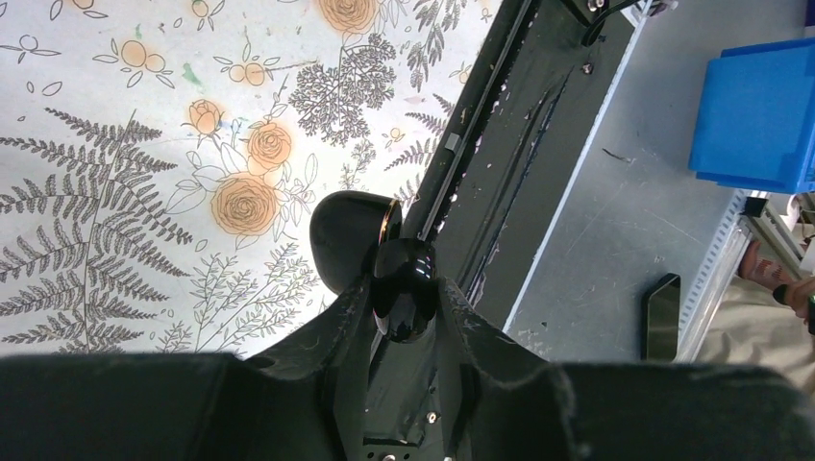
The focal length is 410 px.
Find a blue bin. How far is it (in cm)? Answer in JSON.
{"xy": [751, 154], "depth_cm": 45.0}
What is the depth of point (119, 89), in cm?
21.6
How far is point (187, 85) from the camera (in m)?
0.231
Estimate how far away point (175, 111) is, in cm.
23.1
